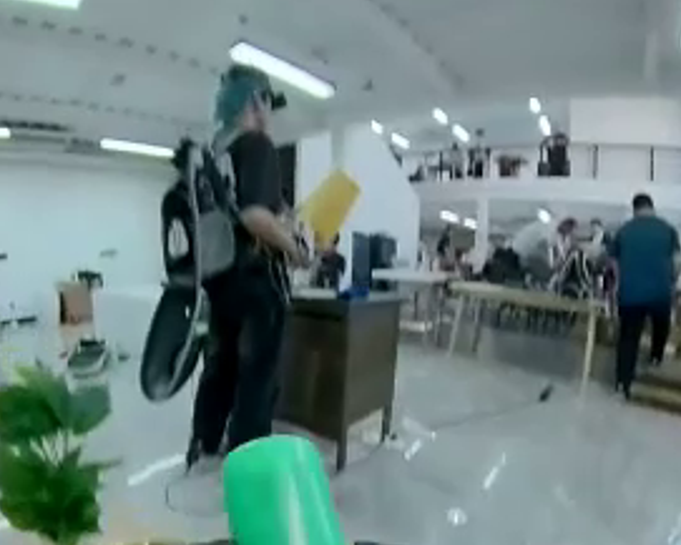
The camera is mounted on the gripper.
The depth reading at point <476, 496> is 1.40 m.
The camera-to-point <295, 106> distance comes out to 4.85 m.
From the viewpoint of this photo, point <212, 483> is 1.37 m away.
